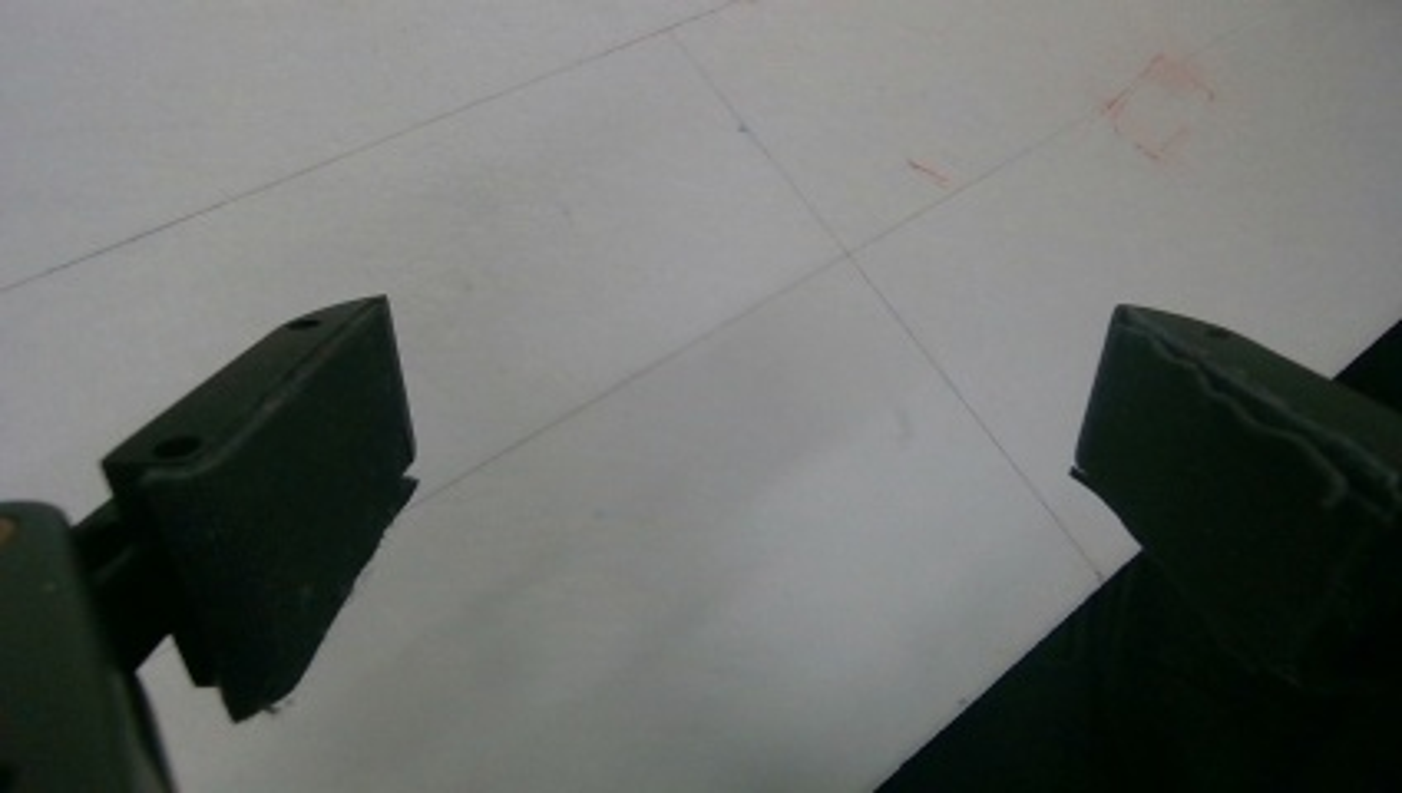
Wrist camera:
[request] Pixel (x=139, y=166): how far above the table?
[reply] roughly 0.0 centimeters
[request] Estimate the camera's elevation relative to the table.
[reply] roughly 16.6 centimeters
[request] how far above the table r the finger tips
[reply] roughly 6.9 centimeters
